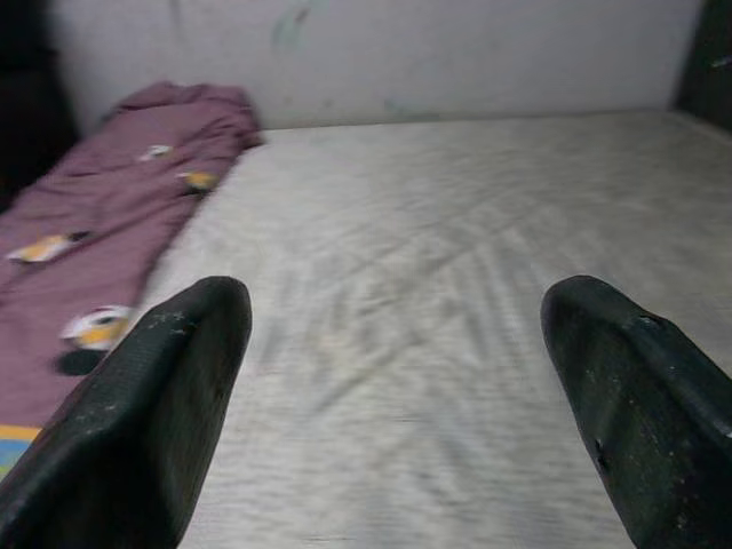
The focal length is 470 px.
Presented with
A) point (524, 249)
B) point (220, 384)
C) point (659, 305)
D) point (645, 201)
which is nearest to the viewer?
point (220, 384)

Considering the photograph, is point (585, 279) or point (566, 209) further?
point (566, 209)

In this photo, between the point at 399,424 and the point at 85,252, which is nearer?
the point at 399,424

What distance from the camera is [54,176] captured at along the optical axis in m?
1.04

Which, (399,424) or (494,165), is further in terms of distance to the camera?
(494,165)

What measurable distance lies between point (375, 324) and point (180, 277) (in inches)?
13.04

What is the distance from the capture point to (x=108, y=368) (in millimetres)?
65

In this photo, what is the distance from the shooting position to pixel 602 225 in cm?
81.0

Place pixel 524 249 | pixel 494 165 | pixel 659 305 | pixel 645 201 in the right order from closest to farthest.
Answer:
pixel 659 305 < pixel 524 249 < pixel 645 201 < pixel 494 165

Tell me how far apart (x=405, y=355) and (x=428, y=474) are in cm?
15.9

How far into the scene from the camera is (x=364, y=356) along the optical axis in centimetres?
56.7

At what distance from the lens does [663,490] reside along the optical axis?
65 millimetres

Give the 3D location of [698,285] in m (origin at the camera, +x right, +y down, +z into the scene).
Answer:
(0.460, 0.017, 0.655)

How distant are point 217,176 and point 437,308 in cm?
64.1

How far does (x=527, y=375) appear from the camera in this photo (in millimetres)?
527

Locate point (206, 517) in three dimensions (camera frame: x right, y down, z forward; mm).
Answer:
(-142, 214, 411)

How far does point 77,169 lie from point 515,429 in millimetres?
1064

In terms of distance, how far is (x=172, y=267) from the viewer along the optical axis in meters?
0.76

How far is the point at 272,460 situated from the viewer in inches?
17.88

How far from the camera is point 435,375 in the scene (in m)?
0.54

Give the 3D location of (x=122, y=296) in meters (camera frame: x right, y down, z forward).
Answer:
(-0.355, 0.034, 0.677)

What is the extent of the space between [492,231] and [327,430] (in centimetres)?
47.2

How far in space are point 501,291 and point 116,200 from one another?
74.0cm
